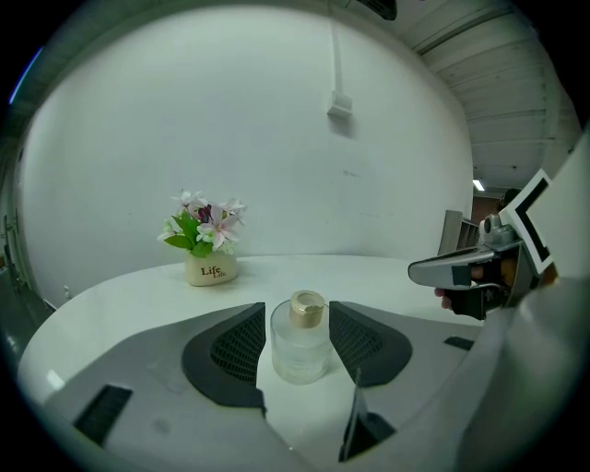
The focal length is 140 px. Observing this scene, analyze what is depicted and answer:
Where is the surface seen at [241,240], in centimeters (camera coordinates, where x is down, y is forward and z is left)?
(1.4, 42.1, 17.4)

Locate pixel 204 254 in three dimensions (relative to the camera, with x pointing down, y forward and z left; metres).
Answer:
(0.032, 0.203, 0.152)

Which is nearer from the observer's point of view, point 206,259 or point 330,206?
point 206,259

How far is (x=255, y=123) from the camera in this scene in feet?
1.162

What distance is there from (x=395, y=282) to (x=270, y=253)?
0.382m

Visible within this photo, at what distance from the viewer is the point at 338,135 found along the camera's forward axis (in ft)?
1.402

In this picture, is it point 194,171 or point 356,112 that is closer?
point 194,171

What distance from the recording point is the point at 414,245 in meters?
0.649

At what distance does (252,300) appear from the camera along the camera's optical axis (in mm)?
234

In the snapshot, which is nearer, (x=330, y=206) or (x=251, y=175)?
(x=251, y=175)

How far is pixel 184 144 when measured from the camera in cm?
31.2

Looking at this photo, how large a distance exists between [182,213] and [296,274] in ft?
0.928

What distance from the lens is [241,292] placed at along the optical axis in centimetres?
25.2

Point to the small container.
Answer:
[300,336]

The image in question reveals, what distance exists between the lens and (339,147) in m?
0.438

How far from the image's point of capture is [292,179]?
42.3 cm

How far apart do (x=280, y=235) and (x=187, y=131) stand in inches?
17.98

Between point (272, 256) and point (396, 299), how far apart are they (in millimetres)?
361

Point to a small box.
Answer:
[338,107]
